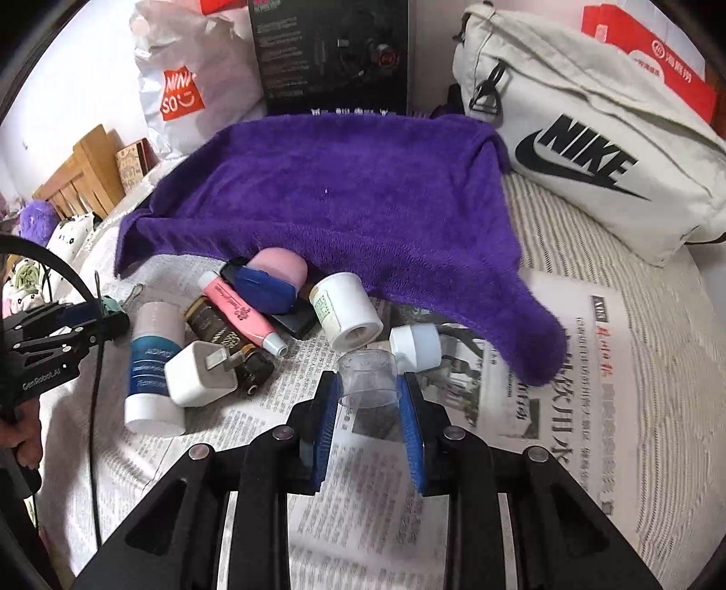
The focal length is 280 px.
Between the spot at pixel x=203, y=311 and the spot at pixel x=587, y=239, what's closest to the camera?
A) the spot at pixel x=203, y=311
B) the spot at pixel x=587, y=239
A) the spot at pixel x=203, y=311

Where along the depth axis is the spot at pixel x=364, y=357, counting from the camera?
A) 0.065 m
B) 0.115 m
B) 0.115 m

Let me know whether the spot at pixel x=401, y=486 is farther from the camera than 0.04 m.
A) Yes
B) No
A) Yes

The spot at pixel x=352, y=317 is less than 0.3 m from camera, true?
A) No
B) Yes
B) Yes

